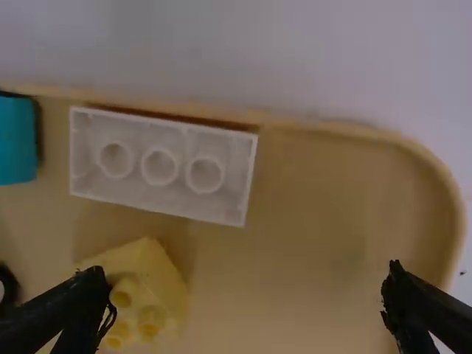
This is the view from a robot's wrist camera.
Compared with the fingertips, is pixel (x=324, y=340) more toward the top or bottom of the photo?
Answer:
bottom
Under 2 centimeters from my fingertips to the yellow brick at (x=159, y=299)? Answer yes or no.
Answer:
no
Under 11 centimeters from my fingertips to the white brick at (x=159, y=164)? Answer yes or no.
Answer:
yes
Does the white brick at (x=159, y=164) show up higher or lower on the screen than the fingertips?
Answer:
higher
